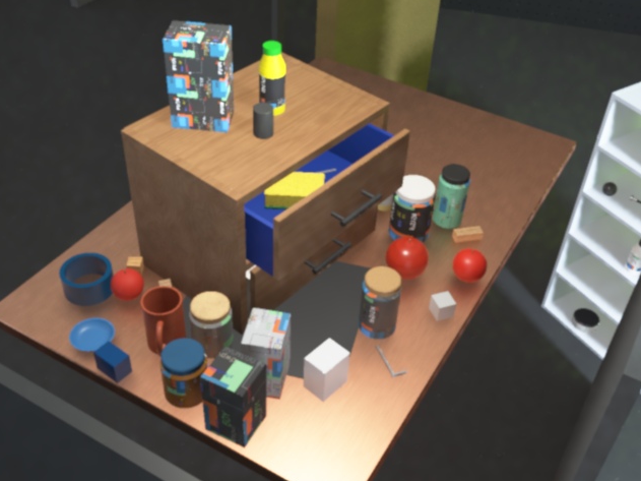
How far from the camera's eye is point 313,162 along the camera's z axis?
1.52 metres

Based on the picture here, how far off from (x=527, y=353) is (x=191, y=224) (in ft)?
4.88

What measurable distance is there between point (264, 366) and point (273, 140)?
15.19 inches

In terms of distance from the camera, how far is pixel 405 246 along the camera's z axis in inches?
58.12

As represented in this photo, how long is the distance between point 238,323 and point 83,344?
0.27m

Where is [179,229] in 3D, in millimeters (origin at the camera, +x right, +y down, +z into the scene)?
(-246, -19, 1352)

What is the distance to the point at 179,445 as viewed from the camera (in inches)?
84.69

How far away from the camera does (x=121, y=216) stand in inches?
64.04

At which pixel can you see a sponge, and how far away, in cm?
[292, 189], 138.9 cm

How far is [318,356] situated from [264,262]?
0.18 m

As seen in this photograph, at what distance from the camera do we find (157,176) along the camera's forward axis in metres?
1.31

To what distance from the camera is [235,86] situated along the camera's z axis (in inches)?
56.67

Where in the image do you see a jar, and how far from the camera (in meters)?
[380, 302], 1.327 meters

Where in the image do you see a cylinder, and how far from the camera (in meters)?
[263,120], 1.290 meters

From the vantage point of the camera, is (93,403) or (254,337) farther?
(93,403)

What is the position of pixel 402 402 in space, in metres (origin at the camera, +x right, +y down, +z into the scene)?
(0.138, 0.272, 1.297)

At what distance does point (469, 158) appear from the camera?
6.031 feet

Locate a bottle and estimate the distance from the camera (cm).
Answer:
(272, 77), 132.3 cm

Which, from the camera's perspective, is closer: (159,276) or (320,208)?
(320,208)

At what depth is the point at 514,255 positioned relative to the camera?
279.7 cm

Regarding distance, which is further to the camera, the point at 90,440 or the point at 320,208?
the point at 320,208
